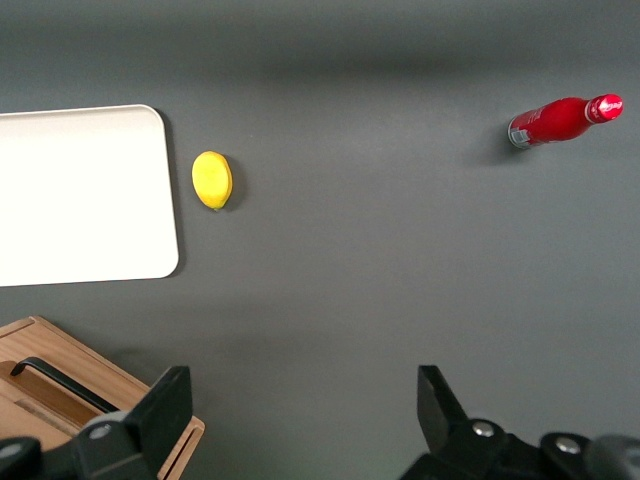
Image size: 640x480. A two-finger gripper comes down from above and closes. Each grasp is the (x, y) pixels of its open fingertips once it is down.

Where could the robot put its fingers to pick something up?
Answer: [[191, 175], [241, 185]]

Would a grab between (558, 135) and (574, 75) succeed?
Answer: No

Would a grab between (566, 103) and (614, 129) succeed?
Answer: Yes

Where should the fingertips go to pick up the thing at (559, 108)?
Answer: [[578, 140], [598, 80]]

